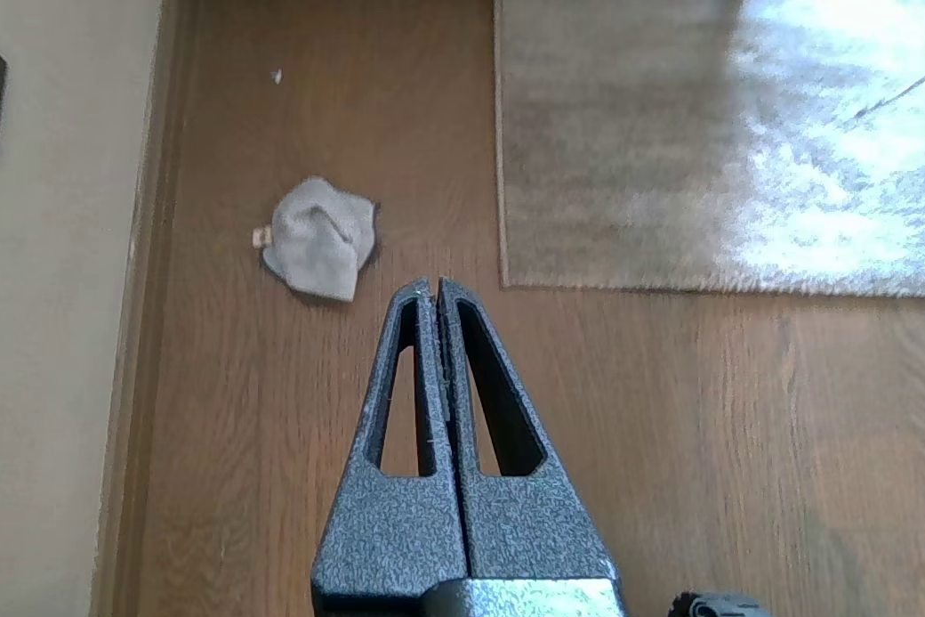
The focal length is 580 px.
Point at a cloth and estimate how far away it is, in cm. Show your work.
Location: (320, 235)
Endpoints: (292, 290), (336, 187)
Span in the image = √((336 − 292)² + (290 − 187)²) = 112 px
Real span ≈ 12.9 cm
Distance = focal length × real span / span in the image = 580 × 12.9 / 112 = 66.8 cm
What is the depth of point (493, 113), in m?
0.737
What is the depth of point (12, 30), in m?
0.408
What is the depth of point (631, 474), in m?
0.658
